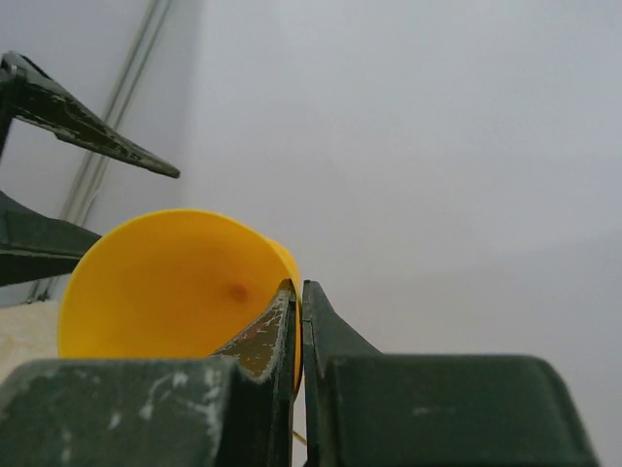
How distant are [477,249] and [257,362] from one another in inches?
23.54

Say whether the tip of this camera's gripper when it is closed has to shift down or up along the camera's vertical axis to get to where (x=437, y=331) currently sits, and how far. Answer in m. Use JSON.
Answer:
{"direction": "down", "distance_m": 0.135}

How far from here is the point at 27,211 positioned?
8.84 inches

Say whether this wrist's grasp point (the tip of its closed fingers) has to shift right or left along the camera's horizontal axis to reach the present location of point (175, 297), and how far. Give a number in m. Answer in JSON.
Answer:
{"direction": "left", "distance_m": 0.059}

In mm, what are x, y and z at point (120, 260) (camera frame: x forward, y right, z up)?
(142, -72, -9)

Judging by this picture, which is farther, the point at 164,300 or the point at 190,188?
the point at 190,188

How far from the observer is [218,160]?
2.413 ft

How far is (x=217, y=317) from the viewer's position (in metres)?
0.190

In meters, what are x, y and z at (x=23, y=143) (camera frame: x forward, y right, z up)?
(0.665, -0.507, 0.164)

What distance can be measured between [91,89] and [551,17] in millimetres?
804

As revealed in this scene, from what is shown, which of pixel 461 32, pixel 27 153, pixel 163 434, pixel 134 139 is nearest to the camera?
pixel 163 434

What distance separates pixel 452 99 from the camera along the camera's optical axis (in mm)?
613

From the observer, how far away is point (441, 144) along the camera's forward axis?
618 millimetres

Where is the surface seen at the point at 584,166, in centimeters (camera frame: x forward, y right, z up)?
(56.0, 40.7, 10.4)

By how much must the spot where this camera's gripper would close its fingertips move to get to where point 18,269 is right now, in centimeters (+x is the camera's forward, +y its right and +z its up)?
(3.7, -14.0, 0.4)

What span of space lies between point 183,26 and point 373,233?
0.563 meters

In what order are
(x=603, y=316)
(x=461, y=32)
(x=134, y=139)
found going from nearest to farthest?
1. (x=603, y=316)
2. (x=461, y=32)
3. (x=134, y=139)

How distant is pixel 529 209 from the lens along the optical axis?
1.909 ft

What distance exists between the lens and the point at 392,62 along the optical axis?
641 mm

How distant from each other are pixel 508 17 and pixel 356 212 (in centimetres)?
38.8

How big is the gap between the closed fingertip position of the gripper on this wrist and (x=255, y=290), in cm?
4.7

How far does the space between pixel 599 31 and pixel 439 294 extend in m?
0.457

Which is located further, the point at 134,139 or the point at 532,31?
the point at 134,139

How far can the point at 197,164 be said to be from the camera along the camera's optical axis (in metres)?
0.748

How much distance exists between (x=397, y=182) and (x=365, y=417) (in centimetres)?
63.3

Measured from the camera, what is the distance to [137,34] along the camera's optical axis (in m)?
0.750

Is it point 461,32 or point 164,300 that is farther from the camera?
point 461,32
